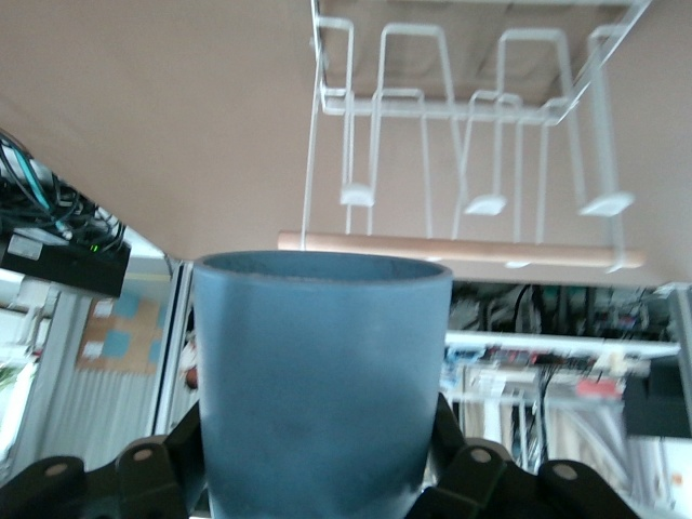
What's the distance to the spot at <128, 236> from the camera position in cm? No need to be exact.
88 centimetres.
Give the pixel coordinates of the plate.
Not in this picture.
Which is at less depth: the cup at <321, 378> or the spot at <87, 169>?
The cup at <321, 378>.
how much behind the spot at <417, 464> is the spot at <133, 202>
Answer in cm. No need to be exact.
56 centimetres.
